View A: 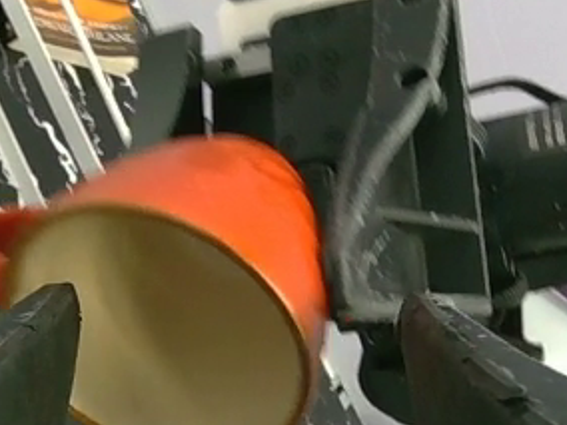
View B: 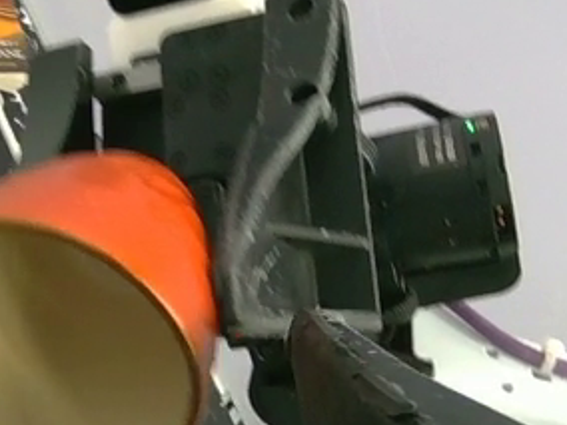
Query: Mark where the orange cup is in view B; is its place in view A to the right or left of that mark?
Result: right
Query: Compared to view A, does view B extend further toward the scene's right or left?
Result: right
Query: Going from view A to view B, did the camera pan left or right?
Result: right
